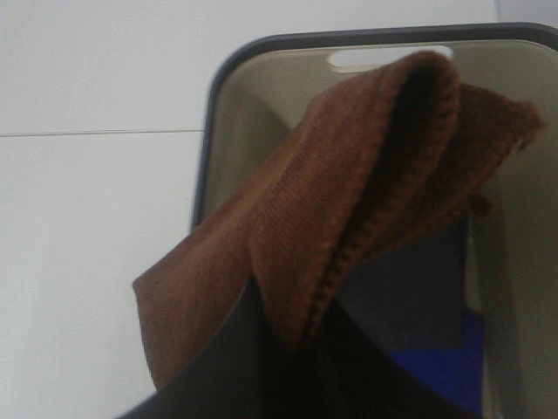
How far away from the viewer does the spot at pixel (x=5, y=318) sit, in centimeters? 48
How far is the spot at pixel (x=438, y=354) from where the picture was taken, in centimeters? 32
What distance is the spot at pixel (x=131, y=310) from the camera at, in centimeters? 47
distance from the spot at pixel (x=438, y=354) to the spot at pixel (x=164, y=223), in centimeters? 31
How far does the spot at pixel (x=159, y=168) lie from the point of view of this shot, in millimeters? 517
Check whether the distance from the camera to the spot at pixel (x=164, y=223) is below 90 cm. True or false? true
